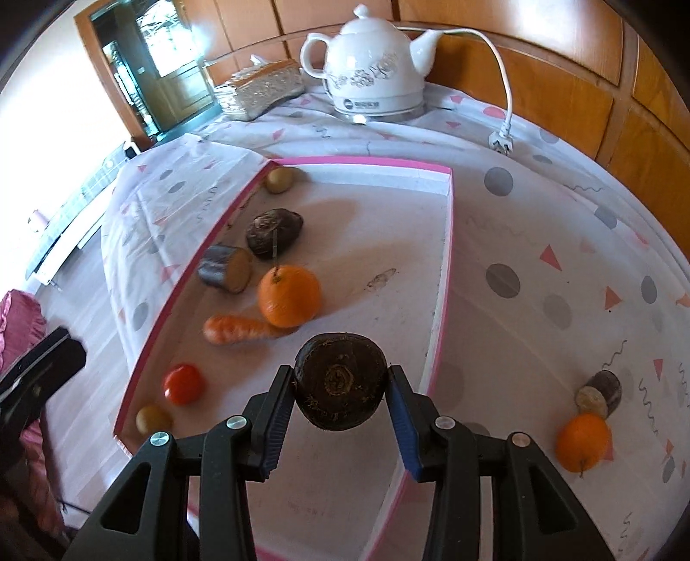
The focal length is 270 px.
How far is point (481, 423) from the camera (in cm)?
13.0
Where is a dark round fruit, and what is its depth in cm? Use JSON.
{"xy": [341, 370], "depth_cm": 11.2}
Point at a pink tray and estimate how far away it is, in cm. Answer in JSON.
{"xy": [327, 503], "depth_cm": 11.8}
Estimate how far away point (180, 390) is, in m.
0.145
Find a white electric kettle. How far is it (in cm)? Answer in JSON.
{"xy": [370, 78], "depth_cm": 26.2}
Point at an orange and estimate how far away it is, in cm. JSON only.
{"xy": [288, 291], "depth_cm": 15.4}
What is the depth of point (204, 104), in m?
2.799
